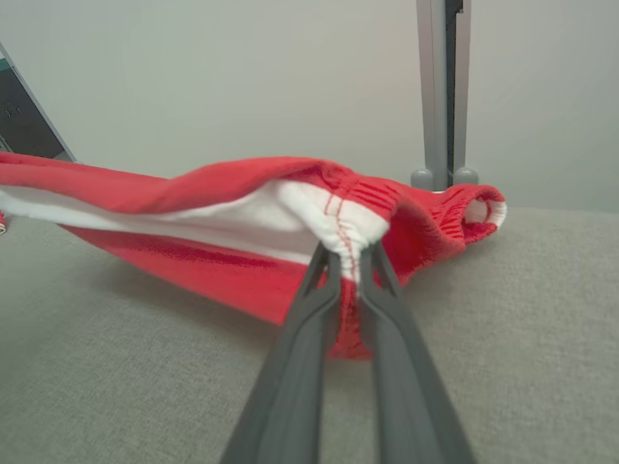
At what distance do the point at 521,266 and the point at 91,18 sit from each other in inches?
32.25

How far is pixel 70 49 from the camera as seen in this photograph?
2.435 ft

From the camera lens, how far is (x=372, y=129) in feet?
1.793

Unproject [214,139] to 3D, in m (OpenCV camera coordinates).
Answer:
(-0.189, -0.188, 0.719)

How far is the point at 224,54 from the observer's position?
583 mm

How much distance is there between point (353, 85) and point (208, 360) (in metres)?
0.447

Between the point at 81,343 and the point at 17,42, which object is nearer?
the point at 81,343

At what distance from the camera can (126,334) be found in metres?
0.233

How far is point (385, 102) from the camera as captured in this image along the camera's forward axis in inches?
19.99

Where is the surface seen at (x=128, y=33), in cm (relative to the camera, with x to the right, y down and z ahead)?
(-32.5, -35.8, 64.7)

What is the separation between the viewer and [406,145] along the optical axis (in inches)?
21.06

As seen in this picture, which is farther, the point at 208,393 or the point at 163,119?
the point at 163,119

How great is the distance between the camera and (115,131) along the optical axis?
2.790 ft

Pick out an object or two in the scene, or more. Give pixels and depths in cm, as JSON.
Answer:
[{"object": "grey metal post", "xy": [441, 82], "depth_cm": 46.0}]

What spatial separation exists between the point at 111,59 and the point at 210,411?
76.0 cm

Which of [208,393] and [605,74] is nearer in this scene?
[208,393]

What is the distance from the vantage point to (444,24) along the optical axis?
1.370ft

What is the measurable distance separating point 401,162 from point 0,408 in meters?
0.526
